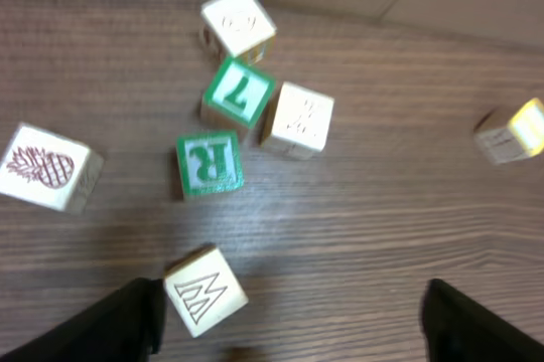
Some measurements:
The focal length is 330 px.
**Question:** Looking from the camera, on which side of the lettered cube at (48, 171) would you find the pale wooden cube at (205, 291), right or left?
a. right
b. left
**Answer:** a

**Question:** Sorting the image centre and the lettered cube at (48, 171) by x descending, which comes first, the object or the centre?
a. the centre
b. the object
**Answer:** a

